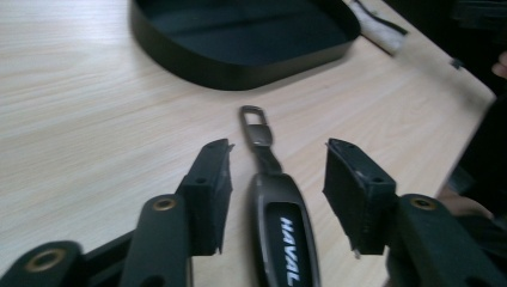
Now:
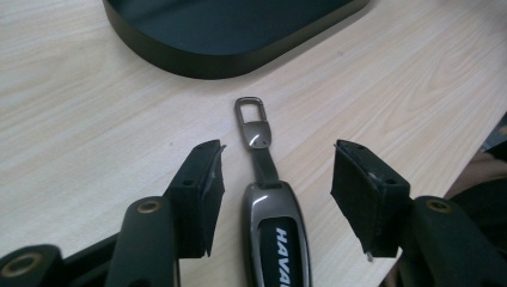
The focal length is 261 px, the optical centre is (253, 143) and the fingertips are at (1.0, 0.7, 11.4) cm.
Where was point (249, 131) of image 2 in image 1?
[252, 132]
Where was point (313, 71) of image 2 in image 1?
[305, 96]
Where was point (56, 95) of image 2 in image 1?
[74, 81]
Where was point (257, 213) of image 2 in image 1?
[264, 196]
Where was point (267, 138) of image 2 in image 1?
[269, 138]
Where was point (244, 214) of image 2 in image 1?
[251, 199]
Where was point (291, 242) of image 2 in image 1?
[296, 229]
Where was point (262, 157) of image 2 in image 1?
[266, 152]
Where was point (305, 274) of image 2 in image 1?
[312, 262]
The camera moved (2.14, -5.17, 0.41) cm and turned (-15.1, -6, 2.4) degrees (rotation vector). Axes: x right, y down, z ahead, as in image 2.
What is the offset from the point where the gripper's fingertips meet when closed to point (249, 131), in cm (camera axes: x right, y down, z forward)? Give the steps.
Same point in image 1: (252, 132)
Lens distortion: small
Corrected for the turn = (252, 132) rotated by (15.1, 6, -2.4) degrees = (278, 60)
Parallax in y = 60 - 131 = -71 px
Pixels from centre = 60 - 143 = -83 px
Depth = (focal length · move down - pixels from centre · move ahead) / parallax = (261 · (-5.17) - (-83) · 0.41) / (-71) = (-1349.37 - (-34.03)) / (-71) = -1315.34 / (-71) = 18.5 cm
Right of the camera = (x - centre x) · depth / focal length = (249 - 253) · 18.5 / 261 = -0.3 cm
Down from the camera = (y - centre y) · depth / focal length = (131 - 143) · 18.5 / 261 = -0.9 cm
From the fingertips = (right, down, depth) - fingertips = (-0.3, -0.9, 18.5) - (1.0, 0.7, 11.4) = (-1.3, -1.6, 7.1) cm
Between the fingers? no
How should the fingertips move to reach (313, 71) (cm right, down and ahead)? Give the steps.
Same point in image 1: (305, 96)
Lens distortion: small
Corrected for the turn = (305, 96) rotated by (15.1, 6, -2.4) degrees = (337, 14)
Parallax in y = 14 - 71 = -57 px
Pixels from centre = 14 - 143 = -129 px
Depth = (focal length · move down - pixels from centre · move ahead) / parallax = (261 · (-5.17) - (-129) · 0.41) / (-57) = (-1349.37 - (-52.89)) / (-57) = -1296.48 / (-57) = 22.7 cm
Right of the camera = (x - centre x) · depth / focal length = (313 - 253) · 22.7 / 261 = 5.2 cm
Down from the camera = (y - centre y) · depth / focal length = (71 - 143) · 22.7 / 261 = -6.3 cm
From the fingertips = (right, down, depth) - fingertips = (5.2, -6.3, 22.7) - (1.0, 0.7, 11.4) = (4.2, -7.0, 11.3) cm
Between the fingers? no
